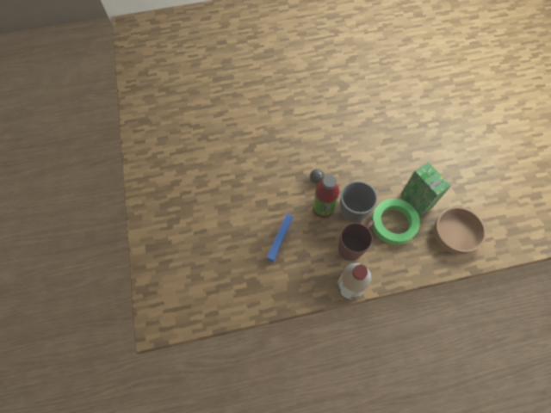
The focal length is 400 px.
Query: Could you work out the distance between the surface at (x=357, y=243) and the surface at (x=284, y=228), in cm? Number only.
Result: 18.2
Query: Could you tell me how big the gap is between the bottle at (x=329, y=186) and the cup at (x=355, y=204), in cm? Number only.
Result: 0.7
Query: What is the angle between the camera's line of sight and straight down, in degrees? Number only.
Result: 24
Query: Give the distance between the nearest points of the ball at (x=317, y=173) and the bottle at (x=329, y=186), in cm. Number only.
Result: 3.5
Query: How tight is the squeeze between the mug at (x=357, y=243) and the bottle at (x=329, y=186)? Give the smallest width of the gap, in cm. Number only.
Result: 6.4
